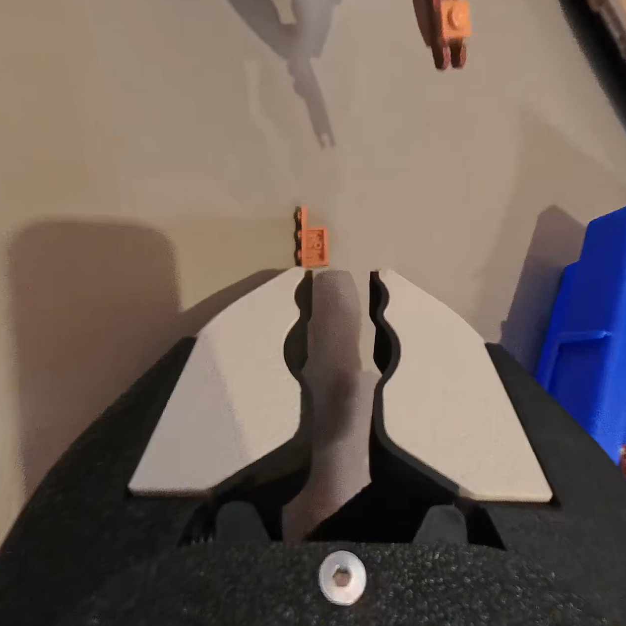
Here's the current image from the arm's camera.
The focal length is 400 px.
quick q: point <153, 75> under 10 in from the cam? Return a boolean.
true
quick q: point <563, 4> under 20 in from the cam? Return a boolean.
true
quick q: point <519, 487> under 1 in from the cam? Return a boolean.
false
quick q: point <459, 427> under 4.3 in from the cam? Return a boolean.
true
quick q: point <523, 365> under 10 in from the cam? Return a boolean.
true
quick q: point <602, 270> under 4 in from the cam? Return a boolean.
false
